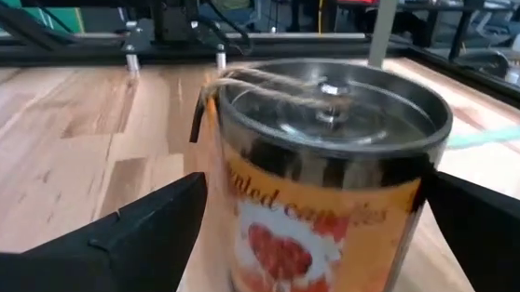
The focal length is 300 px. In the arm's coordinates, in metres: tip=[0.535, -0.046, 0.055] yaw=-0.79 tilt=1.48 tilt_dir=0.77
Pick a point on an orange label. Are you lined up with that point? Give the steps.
Orange label: at (298, 242)
Going straight down, the gripper lands at: (314, 287)
Offset right in the picture: about -0.009 m
Offset up in the picture: about -0.028 m (as if seen from straight overhead; perspective puts the point's pixel above the landing spot)
Picture right, in the arm's axes = (cos(yaw), sin(yaw)) = (cos(-0.79), sin(-0.79)) = (0.704, -0.710)
Picture up, in the arm's axes = (-sin(yaw), cos(yaw)) = (0.710, 0.704)
Move = offset right * picture right + offset up * picture up = -0.009 * (0.704, -0.710) + (-0.028) * (0.710, 0.704) = (-0.026, -0.013) m
New position = tip + move = (0.535, -0.046) + (-0.026, -0.013) = (0.509, -0.059) m
Distance to move = sqrt((-0.026)^2 + (-0.013)^2) = 0.029 m
Lined up (within 0.02 m)? 0.029 >= 0.02, so no
